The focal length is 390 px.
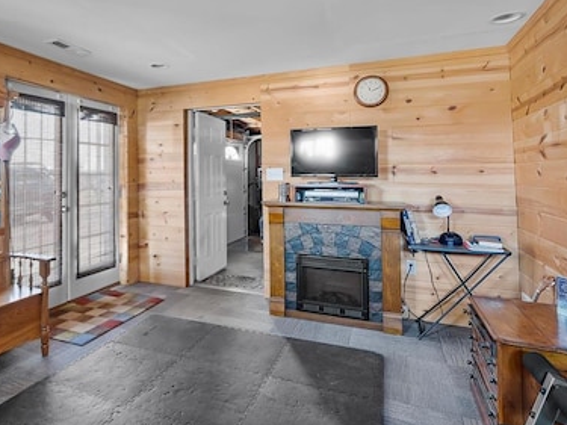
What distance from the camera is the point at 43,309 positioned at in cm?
260

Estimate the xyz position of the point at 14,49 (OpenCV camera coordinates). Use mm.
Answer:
(-2309, -1404, 2879)

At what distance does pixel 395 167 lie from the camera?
389cm

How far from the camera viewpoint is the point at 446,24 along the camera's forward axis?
122 inches

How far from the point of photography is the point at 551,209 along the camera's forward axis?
113 inches

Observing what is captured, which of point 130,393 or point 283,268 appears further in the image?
point 283,268

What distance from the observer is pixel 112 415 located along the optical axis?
208 cm

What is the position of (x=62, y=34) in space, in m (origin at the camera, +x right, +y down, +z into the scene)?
(-1.70, -1.37, 2.65)

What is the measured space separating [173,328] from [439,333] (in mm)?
2286

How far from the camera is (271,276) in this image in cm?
381

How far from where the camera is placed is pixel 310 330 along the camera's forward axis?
3.55m

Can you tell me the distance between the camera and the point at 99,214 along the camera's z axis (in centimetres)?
413

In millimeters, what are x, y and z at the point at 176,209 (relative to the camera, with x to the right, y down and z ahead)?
(-1342, -40, 4549)

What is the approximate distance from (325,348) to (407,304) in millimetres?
1128

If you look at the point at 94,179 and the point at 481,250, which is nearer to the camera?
the point at 481,250

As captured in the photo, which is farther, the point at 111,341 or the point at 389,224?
the point at 389,224

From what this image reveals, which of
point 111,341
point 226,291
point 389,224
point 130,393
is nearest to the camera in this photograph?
point 130,393

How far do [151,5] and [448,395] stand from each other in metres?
3.07

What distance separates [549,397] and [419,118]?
2653mm

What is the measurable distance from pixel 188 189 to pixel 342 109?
197 cm

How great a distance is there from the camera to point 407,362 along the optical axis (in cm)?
308

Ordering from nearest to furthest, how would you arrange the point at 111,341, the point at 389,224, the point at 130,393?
the point at 130,393 < the point at 111,341 < the point at 389,224

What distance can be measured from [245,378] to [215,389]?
0.24 meters
